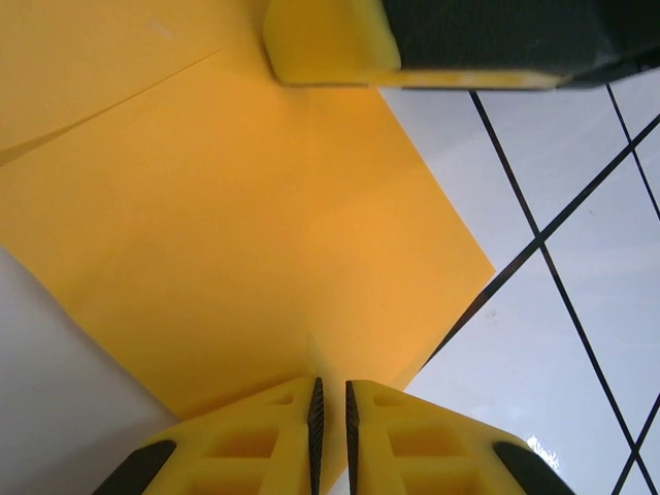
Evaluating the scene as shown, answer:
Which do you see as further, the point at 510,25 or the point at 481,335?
the point at 481,335

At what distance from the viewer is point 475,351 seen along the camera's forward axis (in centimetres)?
12.7

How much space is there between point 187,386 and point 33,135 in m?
0.056

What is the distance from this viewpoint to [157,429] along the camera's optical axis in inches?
3.15

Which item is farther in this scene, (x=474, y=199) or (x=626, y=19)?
(x=474, y=199)

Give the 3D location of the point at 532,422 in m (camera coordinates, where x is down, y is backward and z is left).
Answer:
(0.058, -0.137, -0.069)

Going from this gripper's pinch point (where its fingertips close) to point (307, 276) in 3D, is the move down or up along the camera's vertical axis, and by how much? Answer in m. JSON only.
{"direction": "up", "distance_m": 0.028}

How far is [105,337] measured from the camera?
0.077m

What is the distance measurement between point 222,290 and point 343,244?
0.112 ft

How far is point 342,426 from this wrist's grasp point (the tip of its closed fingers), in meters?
0.012

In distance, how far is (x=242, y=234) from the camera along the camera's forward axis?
0.094 metres

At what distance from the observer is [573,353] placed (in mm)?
154

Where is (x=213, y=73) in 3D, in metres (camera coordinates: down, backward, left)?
(-0.041, -0.095, 0.027)

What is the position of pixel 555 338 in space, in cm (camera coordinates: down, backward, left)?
(3.3, -14.9, -8.4)

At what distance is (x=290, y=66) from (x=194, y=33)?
23 mm

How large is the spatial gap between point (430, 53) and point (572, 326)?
13.1cm

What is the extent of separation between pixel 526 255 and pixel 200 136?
118 millimetres

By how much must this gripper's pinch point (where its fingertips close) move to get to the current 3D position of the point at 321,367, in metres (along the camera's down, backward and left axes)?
(-0.005, -0.006, 0.003)

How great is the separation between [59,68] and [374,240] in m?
0.080

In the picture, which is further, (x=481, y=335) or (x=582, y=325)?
(x=582, y=325)

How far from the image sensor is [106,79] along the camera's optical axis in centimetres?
8.3

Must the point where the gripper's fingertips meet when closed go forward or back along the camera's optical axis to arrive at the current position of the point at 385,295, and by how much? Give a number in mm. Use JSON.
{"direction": "forward", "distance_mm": 18}

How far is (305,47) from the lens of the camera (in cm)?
8.7

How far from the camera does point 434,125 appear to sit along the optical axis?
0.131 metres

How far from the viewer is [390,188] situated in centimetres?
11.8

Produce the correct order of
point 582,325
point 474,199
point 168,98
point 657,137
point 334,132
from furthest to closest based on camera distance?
point 657,137
point 582,325
point 474,199
point 334,132
point 168,98

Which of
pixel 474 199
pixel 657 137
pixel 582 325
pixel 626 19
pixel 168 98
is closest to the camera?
pixel 626 19
